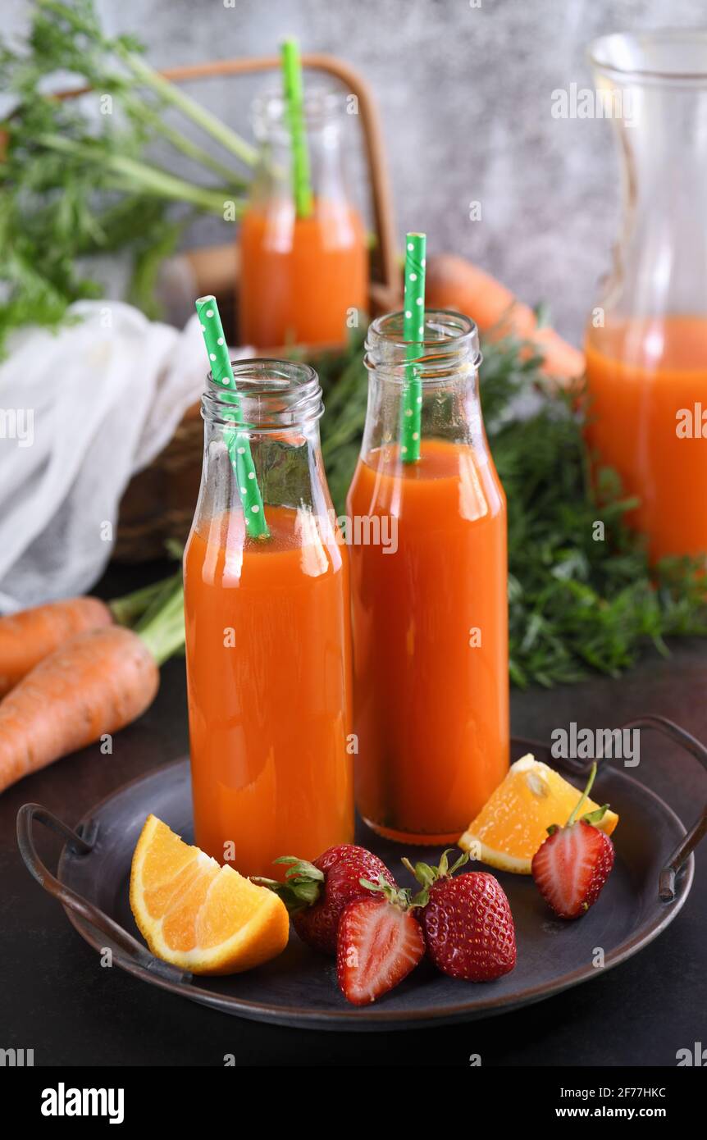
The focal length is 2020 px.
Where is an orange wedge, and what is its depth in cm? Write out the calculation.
Location: (525, 816)
Edge pixels: (469, 852), (572, 785)
Apparent size = √((572 - 469)² + (852 - 785)²) = 123 px
Physical size ≈ 4.2 cm
Depth = focal length × physical size / apparent size = 2020 × 4.2 / 123 = 69.0 cm
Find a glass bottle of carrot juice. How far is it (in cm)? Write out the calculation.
Location: (429, 594)
Edge pixels: (429, 312), (429, 841)
Apparent size = 841 - 312 = 529 px
Physical size ≈ 18.1 cm
Depth = focal length × physical size / apparent size = 2020 × 18.1 / 529 = 69.1 cm
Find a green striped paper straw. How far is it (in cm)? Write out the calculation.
Location: (230, 433)
Edge pixels: (204, 297), (259, 535)
Apparent size = √((259 - 204)² + (535 - 297)²) = 244 px
Physical size ≈ 7.7 cm
Depth = focal length × physical size / apparent size = 2020 × 7.7 / 244 = 63.7 cm
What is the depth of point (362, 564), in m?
0.690
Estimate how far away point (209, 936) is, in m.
0.634
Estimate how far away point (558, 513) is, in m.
0.936
